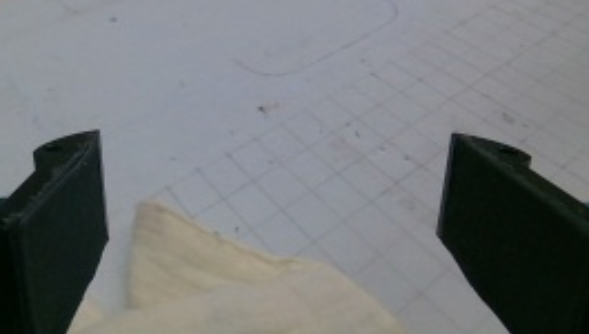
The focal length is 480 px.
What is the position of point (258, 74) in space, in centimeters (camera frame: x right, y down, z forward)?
(-2.5, -6.2, 32.0)

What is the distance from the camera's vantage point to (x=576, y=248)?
72 mm

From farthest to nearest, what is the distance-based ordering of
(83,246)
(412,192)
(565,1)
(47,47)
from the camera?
(565,1) → (47,47) → (412,192) → (83,246)

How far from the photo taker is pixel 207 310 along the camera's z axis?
0.199m

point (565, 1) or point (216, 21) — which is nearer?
point (216, 21)

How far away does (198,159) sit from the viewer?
26.7 centimetres

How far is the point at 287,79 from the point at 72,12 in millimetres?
190

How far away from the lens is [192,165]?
26.3 centimetres

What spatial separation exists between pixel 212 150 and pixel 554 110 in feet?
0.686

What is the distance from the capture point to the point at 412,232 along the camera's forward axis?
0.810ft

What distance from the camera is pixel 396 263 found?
0.234 m

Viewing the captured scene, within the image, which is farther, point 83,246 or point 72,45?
point 72,45

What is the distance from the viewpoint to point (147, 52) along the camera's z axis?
33.0 centimetres

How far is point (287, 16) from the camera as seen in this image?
0.370 m

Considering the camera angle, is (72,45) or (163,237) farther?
(72,45)

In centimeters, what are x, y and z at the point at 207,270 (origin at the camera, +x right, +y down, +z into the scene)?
(-4.1, 4.7, 22.2)

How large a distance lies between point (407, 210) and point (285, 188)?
0.062 meters

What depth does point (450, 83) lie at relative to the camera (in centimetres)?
32.6

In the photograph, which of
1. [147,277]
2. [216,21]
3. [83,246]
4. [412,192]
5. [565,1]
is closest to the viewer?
[83,246]

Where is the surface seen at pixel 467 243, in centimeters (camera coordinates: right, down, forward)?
(3.2, 1.4, 9.8)

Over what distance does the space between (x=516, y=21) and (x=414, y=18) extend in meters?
0.075

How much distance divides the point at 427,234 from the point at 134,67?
212 mm

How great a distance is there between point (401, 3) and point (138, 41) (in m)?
0.208
